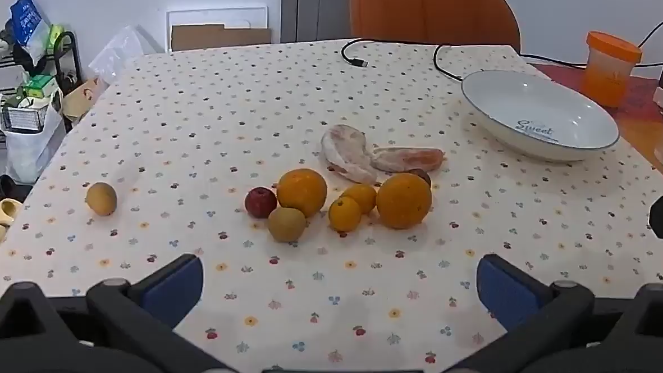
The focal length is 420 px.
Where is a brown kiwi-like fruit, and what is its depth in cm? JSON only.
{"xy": [287, 224], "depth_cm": 29.8}
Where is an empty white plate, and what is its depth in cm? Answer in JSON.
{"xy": [540, 114], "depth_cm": 52.3}
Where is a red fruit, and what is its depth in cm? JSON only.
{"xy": [261, 203], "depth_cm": 31.9}
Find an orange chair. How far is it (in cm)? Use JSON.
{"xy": [431, 0], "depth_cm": 90.6}
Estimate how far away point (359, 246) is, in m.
0.309
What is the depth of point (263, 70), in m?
0.594
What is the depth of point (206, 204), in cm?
33.6
